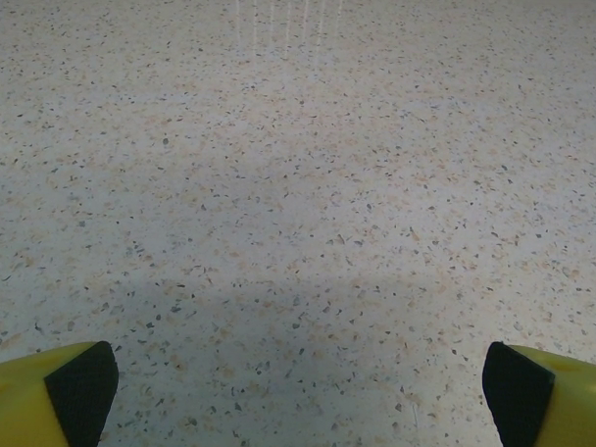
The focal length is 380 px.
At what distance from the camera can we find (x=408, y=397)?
15.4 cm

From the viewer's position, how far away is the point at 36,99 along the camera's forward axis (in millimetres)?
244

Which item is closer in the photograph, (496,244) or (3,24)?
(496,244)

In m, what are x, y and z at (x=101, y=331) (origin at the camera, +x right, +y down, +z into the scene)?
(-0.083, 0.046, 0.159)

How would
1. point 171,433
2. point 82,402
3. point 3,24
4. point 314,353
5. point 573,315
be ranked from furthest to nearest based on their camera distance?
point 3,24 → point 573,315 → point 314,353 → point 171,433 → point 82,402

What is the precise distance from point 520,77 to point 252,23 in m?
0.23

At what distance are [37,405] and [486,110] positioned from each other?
11.96 inches

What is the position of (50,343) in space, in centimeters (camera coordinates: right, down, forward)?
(-10.2, 4.9, 15.4)

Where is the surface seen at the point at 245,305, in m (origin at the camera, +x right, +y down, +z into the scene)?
(-0.024, 0.037, 0.172)

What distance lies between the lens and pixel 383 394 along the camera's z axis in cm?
15.4

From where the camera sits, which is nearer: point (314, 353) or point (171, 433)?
point (171, 433)

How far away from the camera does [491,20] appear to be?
1.211 ft

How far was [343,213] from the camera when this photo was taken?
20.9cm

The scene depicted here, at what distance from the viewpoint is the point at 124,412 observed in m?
0.14

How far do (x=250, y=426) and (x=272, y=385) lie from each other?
0.055ft

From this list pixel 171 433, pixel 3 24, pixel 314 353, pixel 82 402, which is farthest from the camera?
pixel 3 24

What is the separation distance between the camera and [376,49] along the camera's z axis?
31.6 cm

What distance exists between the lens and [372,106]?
26.9 centimetres

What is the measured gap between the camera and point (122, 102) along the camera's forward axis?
0.815 ft

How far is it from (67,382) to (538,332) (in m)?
0.19

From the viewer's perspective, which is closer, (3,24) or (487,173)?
(487,173)

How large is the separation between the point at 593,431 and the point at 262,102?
0.793 ft

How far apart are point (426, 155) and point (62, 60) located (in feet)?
0.87
